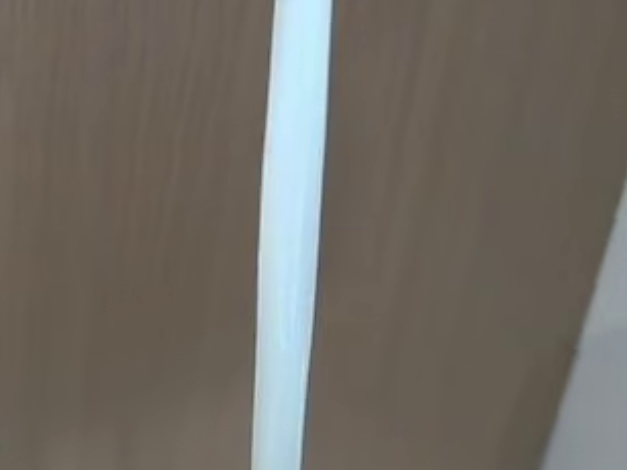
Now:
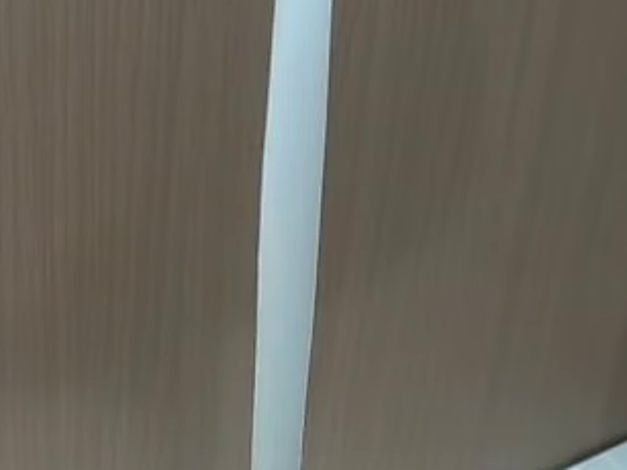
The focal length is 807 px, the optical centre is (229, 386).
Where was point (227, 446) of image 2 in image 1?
out of view
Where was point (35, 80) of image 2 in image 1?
out of view
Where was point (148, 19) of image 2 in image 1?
out of view
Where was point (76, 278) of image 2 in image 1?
out of view
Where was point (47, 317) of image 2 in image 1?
out of view
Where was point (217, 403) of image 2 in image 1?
out of view
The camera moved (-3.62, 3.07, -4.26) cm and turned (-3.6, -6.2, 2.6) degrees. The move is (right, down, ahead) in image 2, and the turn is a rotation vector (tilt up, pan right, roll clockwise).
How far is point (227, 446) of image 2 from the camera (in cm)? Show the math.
Same point in image 1: out of view, so can't triangulate
Depth by eye: about 42.6 cm
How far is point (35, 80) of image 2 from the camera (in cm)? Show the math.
Same point in image 1: out of view, so can't triangulate
Depth by eye: about 29.5 cm
